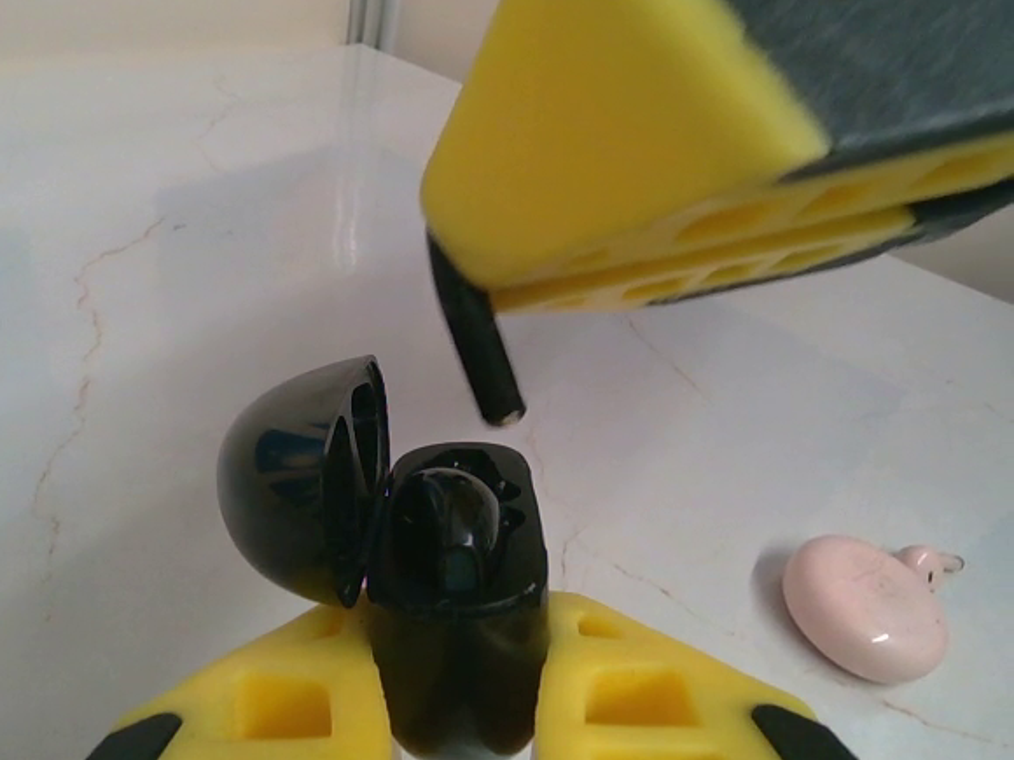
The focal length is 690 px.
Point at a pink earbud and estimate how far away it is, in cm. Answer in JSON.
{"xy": [936, 566], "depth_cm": 25.0}
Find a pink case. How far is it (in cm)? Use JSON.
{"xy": [862, 607], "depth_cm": 21.1}
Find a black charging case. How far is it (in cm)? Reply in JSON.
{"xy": [458, 697], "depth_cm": 7.4}
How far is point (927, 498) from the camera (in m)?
0.295
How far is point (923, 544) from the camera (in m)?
0.271
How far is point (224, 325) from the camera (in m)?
0.290
